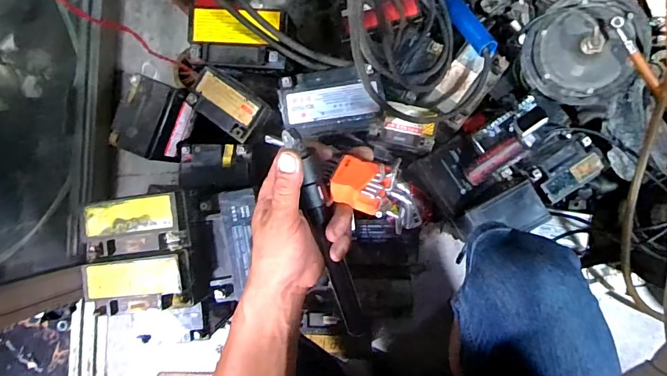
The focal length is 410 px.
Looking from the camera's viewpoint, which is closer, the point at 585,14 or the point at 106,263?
the point at 106,263

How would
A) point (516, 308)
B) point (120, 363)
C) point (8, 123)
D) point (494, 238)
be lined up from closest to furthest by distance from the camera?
point (516, 308), point (494, 238), point (8, 123), point (120, 363)

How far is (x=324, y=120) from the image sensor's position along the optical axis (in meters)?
0.598

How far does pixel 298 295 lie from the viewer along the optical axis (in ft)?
1.306

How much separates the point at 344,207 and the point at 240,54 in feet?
1.123

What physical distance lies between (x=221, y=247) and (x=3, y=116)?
20.38 inches

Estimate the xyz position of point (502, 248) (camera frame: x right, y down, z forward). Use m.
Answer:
(0.187, 0.067, 0.456)

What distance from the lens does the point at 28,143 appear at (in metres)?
0.798

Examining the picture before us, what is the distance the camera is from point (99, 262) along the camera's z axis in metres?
0.528

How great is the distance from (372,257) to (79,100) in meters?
0.645

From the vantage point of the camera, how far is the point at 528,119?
25.06 inches

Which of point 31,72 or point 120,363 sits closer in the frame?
point 31,72

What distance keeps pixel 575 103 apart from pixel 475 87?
0.551 ft

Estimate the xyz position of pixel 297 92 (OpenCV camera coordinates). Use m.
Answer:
(-0.053, -0.140, 0.602)

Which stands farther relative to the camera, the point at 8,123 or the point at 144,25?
the point at 144,25

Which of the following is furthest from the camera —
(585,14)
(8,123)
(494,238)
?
(8,123)

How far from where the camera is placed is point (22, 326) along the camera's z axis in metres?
0.884

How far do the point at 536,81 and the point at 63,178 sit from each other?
36.52 inches

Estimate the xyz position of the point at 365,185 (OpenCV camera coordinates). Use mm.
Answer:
(30, -2, 387)

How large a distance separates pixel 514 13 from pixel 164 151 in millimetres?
680

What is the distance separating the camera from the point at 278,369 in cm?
39.4

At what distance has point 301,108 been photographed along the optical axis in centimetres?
59.9

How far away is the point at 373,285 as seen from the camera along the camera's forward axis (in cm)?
67.8
